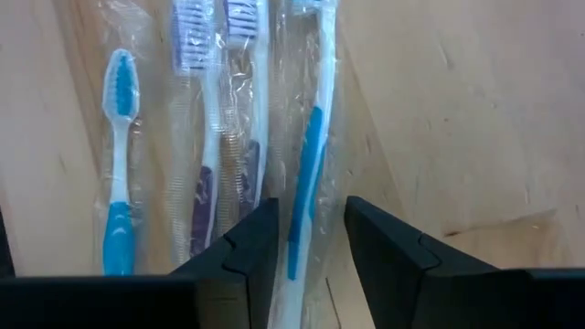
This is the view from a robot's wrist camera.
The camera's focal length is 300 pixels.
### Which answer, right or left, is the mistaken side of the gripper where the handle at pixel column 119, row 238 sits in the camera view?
Right

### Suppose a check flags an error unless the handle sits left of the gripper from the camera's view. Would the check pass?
Yes

